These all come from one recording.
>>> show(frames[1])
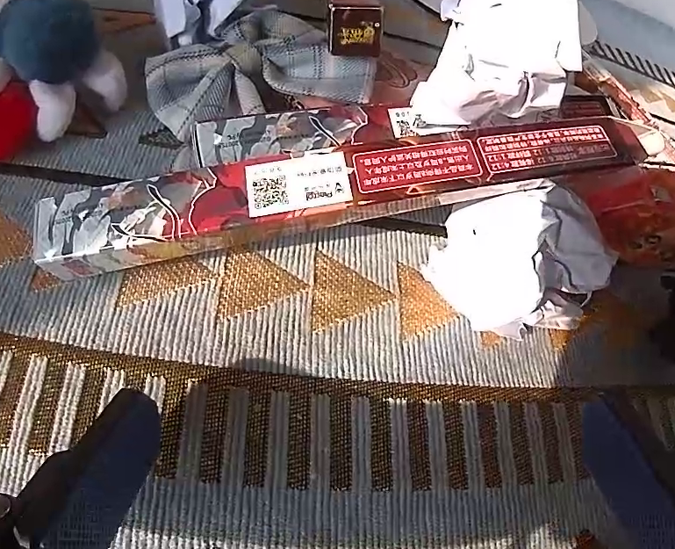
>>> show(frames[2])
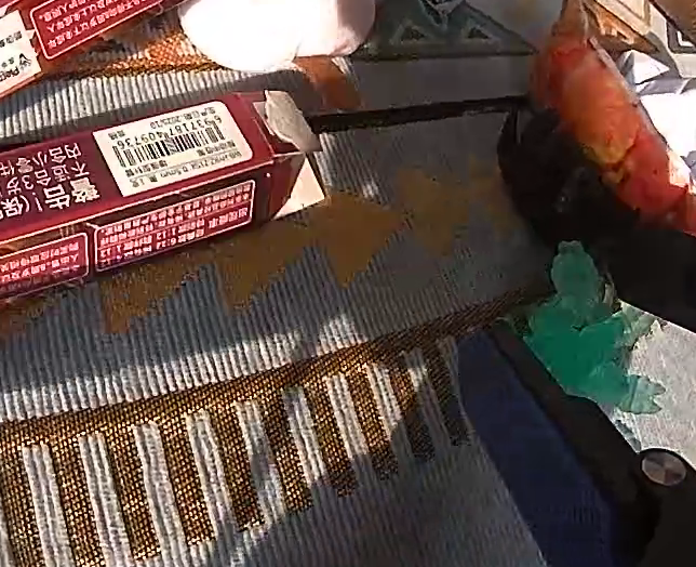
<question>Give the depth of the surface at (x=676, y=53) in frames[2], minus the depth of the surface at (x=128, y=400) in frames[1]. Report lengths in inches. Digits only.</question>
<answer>7.6</answer>
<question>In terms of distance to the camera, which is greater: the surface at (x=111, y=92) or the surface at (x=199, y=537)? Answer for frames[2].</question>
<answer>surface at (x=111, y=92)</answer>
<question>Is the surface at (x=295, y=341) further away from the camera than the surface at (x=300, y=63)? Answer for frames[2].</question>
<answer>no</answer>
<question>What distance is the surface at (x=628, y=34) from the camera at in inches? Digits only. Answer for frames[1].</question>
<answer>14.6</answer>
